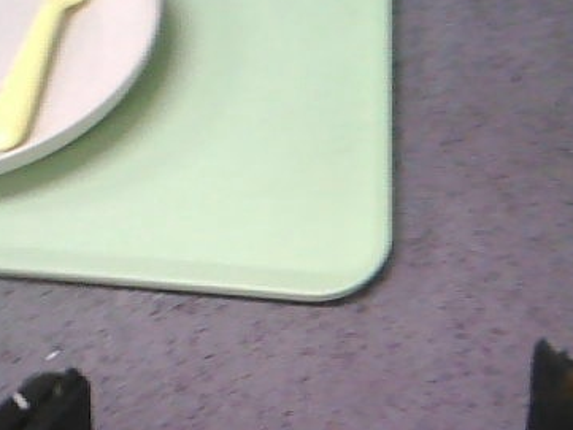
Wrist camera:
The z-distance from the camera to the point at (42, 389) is 10.5 centimetres.
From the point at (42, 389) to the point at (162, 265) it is 24.4 centimetres.
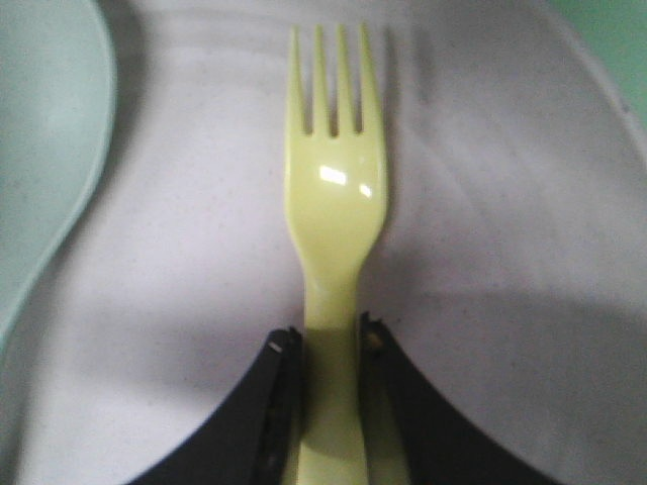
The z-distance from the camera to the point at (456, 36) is 11.9 centimetres.
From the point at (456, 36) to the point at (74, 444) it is 14.1 centimetres.
